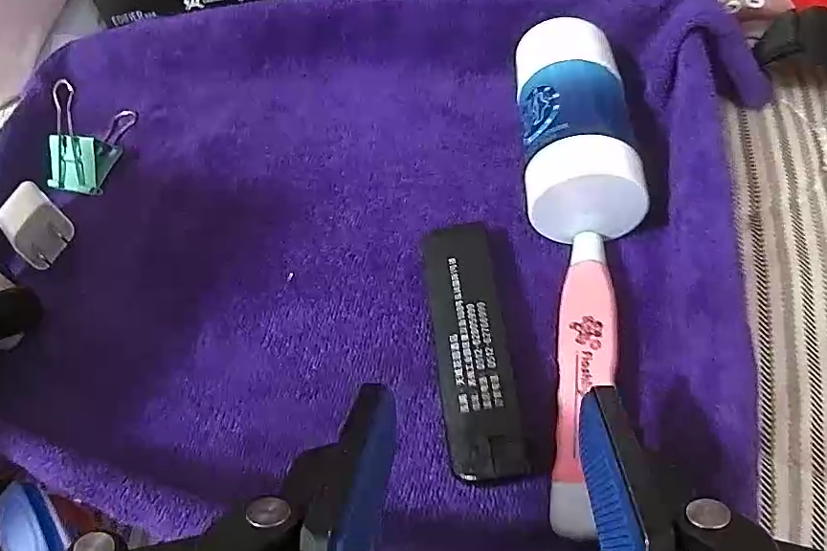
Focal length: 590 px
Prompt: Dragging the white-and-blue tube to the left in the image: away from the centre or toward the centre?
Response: toward the centre

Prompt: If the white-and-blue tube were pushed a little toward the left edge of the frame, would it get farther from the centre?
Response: no

